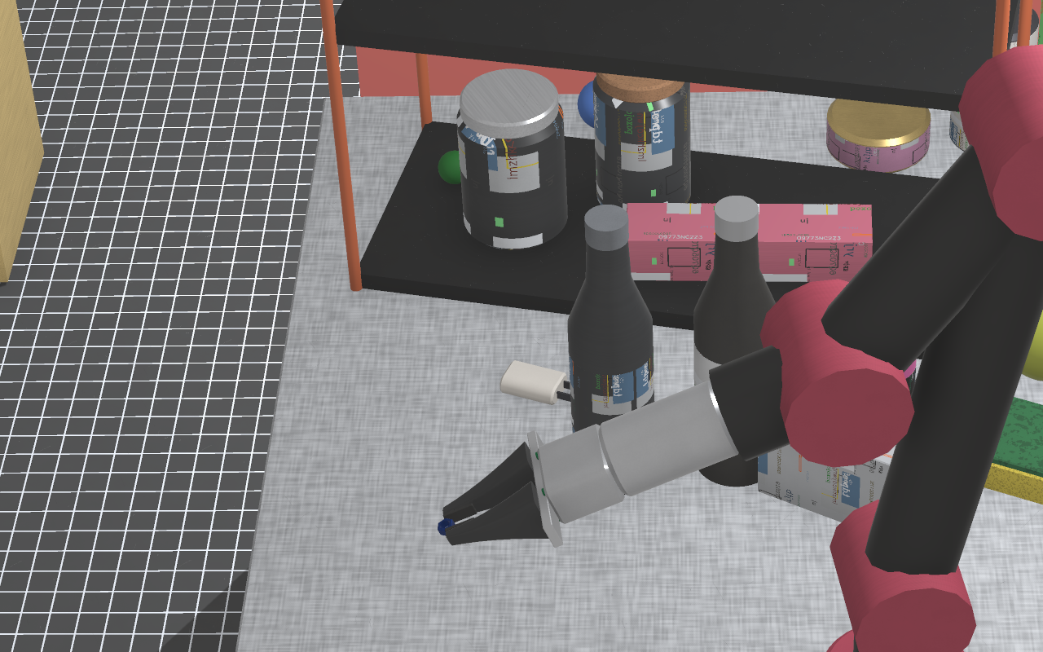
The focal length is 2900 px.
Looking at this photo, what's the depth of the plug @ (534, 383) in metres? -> 2.18
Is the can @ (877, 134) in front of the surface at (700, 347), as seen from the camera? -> no
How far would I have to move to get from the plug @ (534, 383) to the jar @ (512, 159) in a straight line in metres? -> 0.18
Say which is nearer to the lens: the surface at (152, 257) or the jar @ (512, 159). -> jar @ (512, 159)
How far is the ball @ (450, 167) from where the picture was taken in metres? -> 2.36
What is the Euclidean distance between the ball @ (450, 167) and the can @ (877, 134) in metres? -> 0.35
